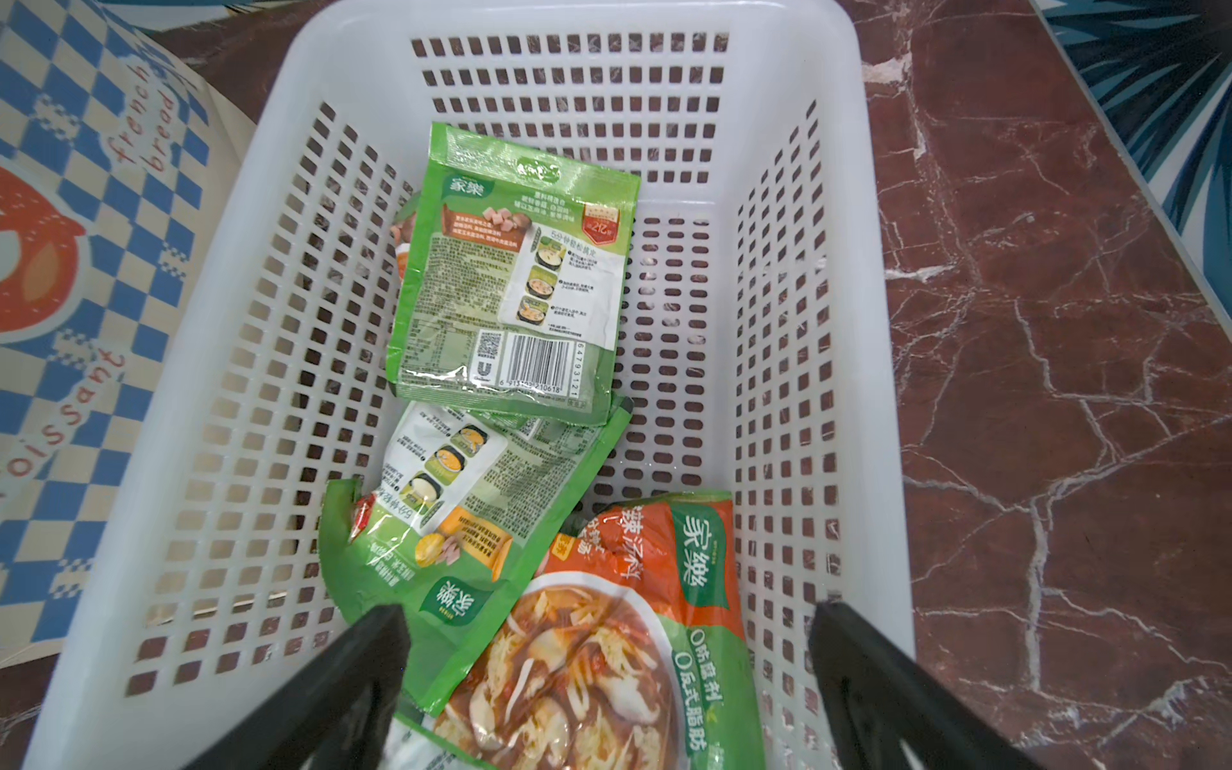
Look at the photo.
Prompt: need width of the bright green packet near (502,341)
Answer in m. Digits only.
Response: 0.124

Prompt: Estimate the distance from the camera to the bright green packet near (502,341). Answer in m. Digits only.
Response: 0.245

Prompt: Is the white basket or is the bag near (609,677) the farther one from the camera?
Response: white basket

